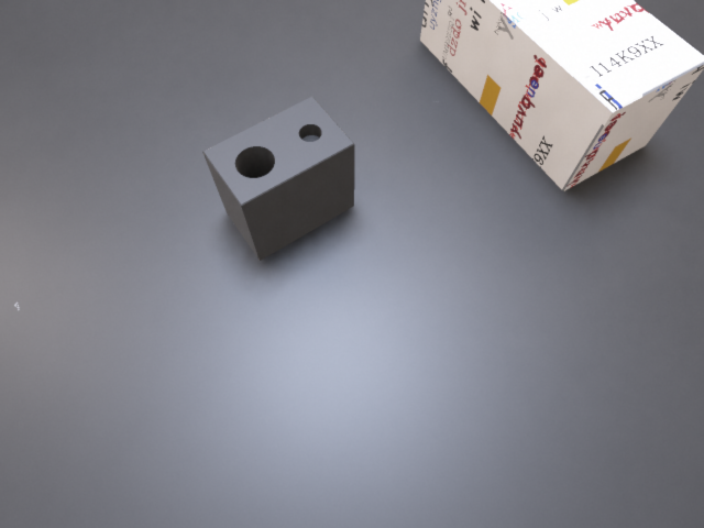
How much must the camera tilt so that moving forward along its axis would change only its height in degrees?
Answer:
27
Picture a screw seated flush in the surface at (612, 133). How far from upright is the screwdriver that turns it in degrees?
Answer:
90
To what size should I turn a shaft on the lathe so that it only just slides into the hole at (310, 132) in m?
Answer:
0.012
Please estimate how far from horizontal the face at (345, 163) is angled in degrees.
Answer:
90
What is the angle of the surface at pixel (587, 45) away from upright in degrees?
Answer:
90
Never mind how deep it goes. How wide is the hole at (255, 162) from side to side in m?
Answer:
0.019
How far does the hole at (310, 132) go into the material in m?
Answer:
0.008
